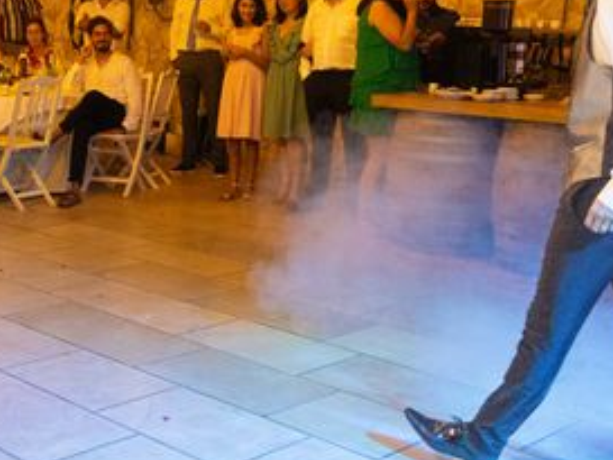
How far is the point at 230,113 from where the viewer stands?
701 cm

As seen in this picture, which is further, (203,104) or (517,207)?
(203,104)

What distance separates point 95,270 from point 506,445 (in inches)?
95.5

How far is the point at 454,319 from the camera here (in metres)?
4.46

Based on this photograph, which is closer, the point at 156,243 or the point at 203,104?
the point at 156,243

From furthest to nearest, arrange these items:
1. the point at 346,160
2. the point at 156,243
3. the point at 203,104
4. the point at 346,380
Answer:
the point at 203,104 → the point at 346,160 → the point at 156,243 → the point at 346,380

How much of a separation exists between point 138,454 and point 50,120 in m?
4.06

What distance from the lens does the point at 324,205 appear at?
22.5 ft

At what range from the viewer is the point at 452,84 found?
6356 mm

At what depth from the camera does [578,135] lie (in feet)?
8.59

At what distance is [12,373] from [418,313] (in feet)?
6.05

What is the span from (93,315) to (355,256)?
1787mm

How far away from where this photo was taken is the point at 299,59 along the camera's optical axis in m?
6.92

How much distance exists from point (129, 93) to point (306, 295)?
9.50ft

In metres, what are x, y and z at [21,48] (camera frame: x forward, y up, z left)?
(8.46, 1.54, 2.40)

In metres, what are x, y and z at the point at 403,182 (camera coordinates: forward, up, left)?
(5.70, 0.26, -0.51)

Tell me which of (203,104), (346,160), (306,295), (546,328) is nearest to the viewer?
(546,328)

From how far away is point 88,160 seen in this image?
7.25 m

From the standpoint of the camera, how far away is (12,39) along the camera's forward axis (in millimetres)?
8538

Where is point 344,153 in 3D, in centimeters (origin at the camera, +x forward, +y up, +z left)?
(678, 50, -24)

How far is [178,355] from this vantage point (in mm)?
3731

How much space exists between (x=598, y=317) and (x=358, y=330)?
119cm
